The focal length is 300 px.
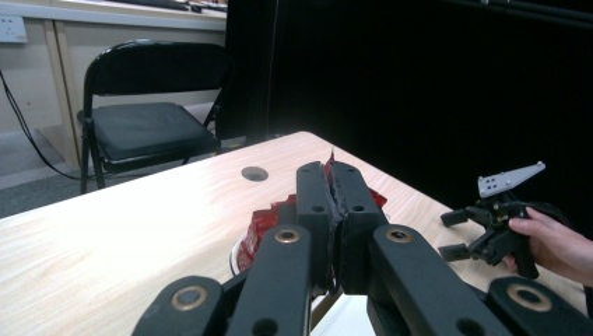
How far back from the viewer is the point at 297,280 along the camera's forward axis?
0.189 ft

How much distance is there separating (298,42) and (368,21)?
376 millimetres

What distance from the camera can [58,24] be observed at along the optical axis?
1.134 metres

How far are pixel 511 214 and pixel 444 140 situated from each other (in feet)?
2.724

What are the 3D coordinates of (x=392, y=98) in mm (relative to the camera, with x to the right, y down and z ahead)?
(398, -290, 1265)

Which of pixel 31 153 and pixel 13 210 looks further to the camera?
pixel 31 153

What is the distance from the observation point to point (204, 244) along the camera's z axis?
1.284 feet

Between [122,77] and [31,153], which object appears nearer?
[122,77]

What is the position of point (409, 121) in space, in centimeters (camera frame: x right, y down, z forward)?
(46.0, -19.3, 124.3)

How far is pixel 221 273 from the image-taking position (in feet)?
1.176

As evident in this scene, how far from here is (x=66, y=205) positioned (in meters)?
0.398

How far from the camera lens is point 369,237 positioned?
0.261 feet

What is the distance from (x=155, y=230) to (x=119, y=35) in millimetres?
1282

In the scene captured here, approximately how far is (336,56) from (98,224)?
48.50 inches

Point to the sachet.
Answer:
(332, 160)

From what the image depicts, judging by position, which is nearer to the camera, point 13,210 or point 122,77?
point 122,77

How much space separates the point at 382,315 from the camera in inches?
2.77

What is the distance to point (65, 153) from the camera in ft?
4.654
